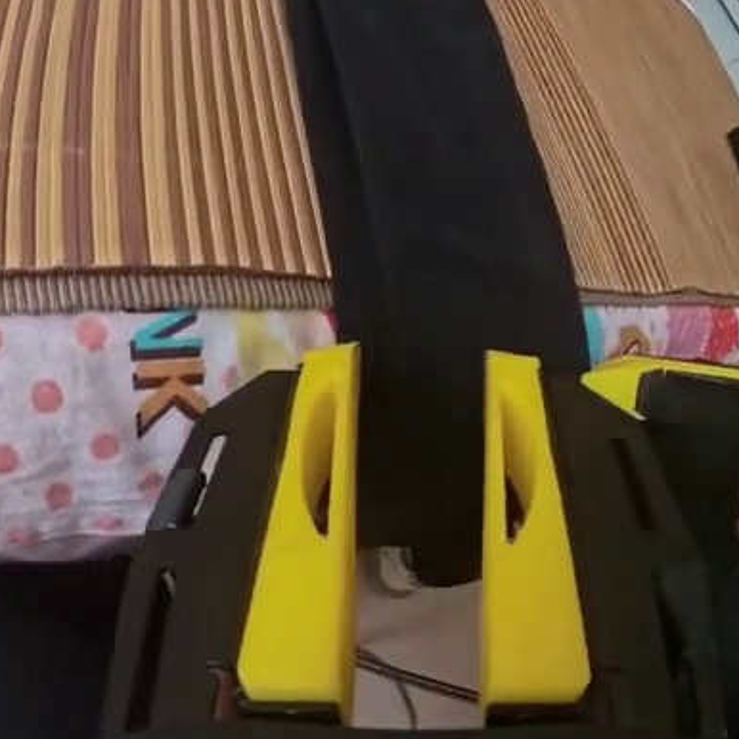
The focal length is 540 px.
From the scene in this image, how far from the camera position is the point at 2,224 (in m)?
0.144

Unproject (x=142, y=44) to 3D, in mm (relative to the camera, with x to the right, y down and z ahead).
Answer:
(-96, -132, 190)

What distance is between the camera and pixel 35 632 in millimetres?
180

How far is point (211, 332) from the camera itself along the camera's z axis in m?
0.182

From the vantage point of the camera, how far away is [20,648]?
0.568 feet

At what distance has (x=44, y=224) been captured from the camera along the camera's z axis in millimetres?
152

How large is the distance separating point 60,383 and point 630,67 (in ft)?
2.387

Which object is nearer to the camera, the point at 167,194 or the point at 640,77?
the point at 167,194

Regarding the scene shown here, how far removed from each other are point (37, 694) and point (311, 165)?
24.5 cm

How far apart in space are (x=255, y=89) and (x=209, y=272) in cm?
9.7

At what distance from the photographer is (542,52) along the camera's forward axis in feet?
1.413

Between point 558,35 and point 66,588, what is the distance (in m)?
0.604

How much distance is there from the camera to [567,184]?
1.216ft

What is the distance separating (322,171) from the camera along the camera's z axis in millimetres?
222

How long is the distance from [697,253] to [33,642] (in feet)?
2.088

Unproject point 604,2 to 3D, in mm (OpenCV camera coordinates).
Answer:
(328, -537, 629)

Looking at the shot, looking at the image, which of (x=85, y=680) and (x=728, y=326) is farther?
(x=728, y=326)

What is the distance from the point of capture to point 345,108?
0.752 feet

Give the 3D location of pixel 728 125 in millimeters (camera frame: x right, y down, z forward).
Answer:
(731, -512, 891)

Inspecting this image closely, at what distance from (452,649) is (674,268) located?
0.823m

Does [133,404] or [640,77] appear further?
[640,77]
